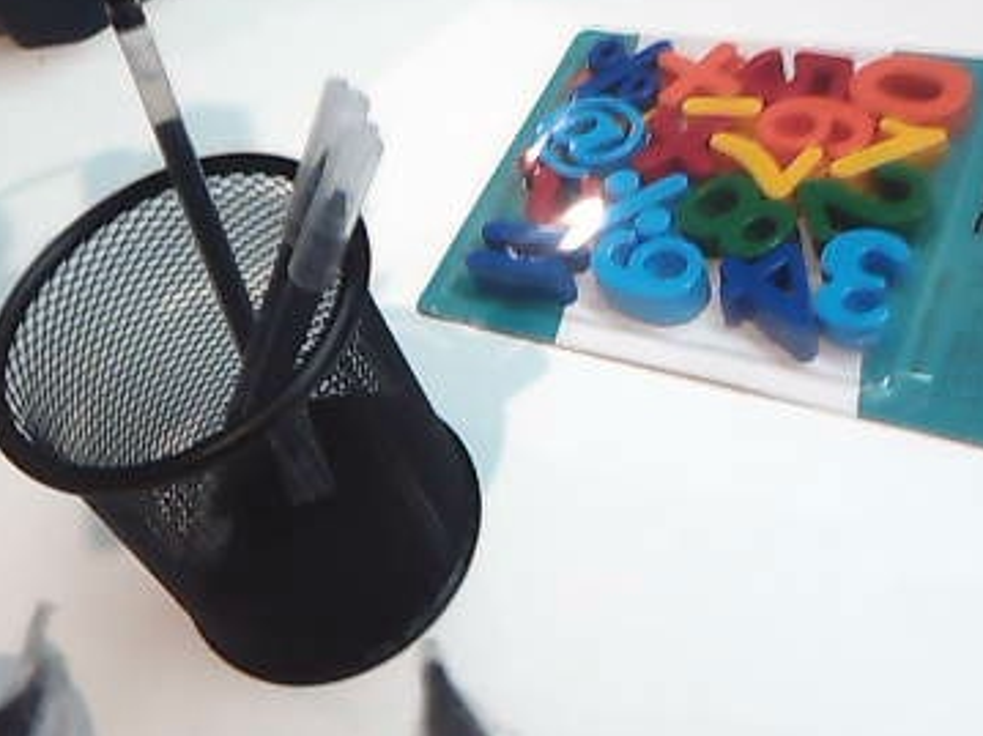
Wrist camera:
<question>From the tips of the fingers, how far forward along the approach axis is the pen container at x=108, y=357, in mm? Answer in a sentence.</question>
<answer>Only counting the approach direction, the pen container at x=108, y=357 is forward of the fingertip plane by 175 millimeters.</answer>
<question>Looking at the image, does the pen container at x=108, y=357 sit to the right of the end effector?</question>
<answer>no</answer>
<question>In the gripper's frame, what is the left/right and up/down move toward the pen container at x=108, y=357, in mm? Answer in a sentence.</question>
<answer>The alignment correction needed for the pen container at x=108, y=357 in the tool frame is 54 millimeters left and 110 millimeters down.</answer>
